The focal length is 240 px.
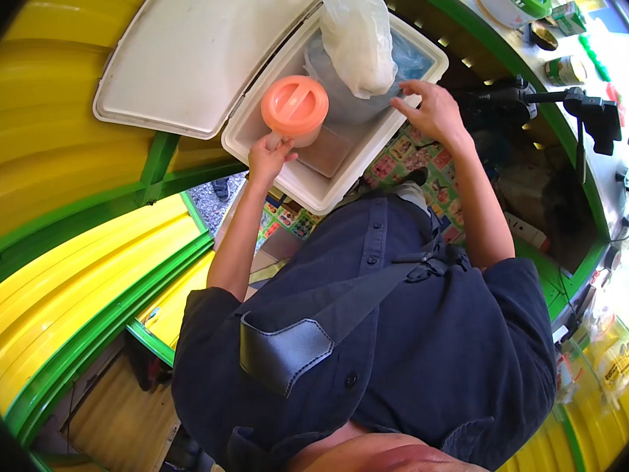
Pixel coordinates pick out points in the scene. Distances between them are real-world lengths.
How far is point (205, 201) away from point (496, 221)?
172.8 cm

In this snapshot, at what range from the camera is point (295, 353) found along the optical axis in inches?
7.29

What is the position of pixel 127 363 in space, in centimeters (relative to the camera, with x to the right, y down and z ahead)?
(-196.1, 134.3, 169.0)

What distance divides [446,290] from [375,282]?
0.254 ft

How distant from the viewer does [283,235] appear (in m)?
1.363

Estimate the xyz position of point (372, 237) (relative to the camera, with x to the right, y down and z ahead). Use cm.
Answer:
(8.0, 0.3, 32.8)

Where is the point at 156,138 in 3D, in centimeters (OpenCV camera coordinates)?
(-38.1, -22.9, 45.5)

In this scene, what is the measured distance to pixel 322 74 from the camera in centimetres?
44.9

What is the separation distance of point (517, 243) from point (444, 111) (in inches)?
37.55

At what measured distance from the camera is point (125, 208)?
0.523 m

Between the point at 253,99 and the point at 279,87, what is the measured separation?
0.255ft

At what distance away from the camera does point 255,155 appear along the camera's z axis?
46.1 cm

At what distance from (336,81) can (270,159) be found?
237 mm

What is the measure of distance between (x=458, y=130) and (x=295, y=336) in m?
0.353

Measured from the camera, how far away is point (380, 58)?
0.339 meters

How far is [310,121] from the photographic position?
0.448 metres

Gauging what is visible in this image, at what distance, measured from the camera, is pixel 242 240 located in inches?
17.21

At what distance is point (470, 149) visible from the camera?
29.6 centimetres
